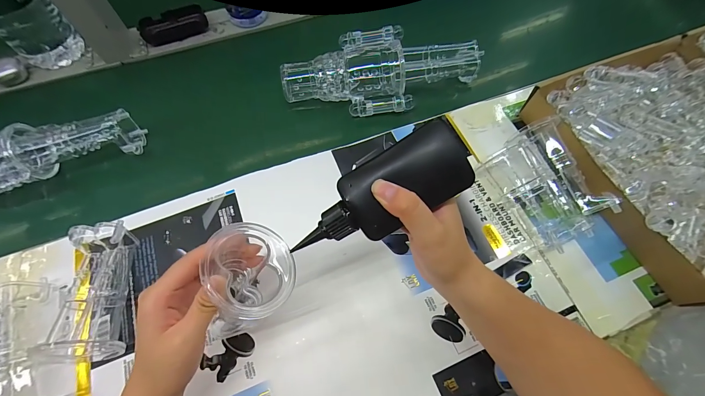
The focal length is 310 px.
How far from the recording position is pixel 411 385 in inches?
12.26

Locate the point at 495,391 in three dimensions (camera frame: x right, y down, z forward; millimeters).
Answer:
(146, 197, 310)

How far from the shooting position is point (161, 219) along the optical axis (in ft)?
1.235

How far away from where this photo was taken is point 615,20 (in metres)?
0.772

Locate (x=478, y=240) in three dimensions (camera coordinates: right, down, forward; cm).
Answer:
(15.6, 5.3, 37.8)

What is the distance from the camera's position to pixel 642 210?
13.18 inches

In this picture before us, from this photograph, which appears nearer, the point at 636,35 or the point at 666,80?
the point at 666,80

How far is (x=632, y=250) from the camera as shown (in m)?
0.367

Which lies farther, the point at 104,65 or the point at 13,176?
the point at 104,65

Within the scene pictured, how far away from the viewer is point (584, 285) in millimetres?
352

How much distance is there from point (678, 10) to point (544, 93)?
541mm

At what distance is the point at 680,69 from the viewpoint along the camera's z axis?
1.416ft

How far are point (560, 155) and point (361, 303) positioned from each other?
0.302 m

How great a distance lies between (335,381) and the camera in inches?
12.05

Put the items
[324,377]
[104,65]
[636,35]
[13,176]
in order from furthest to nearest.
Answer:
[636,35] > [104,65] > [13,176] > [324,377]

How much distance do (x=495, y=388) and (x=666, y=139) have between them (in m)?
0.396

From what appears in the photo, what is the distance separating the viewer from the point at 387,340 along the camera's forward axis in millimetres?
327

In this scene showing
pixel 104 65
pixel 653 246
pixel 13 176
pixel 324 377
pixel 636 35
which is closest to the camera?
pixel 324 377

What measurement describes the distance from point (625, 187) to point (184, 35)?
709 mm

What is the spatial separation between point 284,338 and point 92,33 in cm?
53.2

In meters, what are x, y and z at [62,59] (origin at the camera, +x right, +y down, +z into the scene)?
(-0.504, -0.241, 0.531)

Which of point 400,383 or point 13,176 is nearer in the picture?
point 400,383

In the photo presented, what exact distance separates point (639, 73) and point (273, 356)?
604 mm
